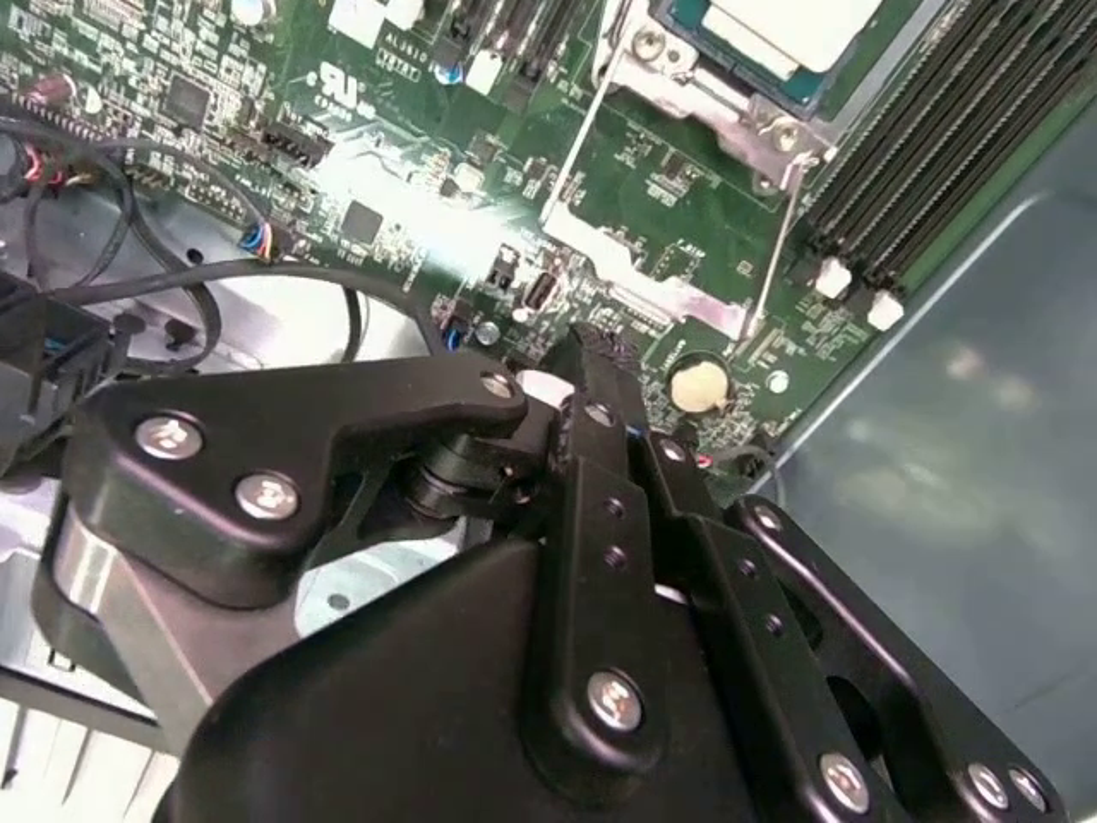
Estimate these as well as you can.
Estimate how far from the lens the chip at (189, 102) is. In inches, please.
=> 7.7 in.
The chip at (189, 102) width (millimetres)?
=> 12 mm.
